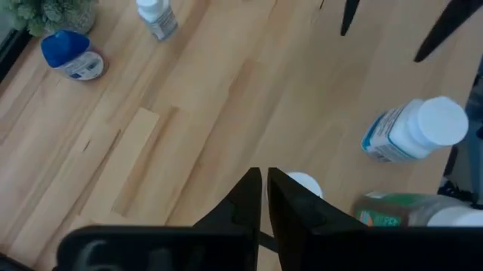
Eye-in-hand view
[request] To center the green label at [373, 218] on the gripper's axis, what sideways and vertical motion is required (inches)?
[reply] right: 4.1, down: 3.3
[request] Is the green label at [373, 218] still farther away than 4 inches along the line the tool tip is pointing? Write 1 for yes and 0 for no.
[reply] 0
[request] I need the approach-axis distance from the fingertips to the white cap at [438, 120]. I need it in inches. Digits only.
[reply] 3.8
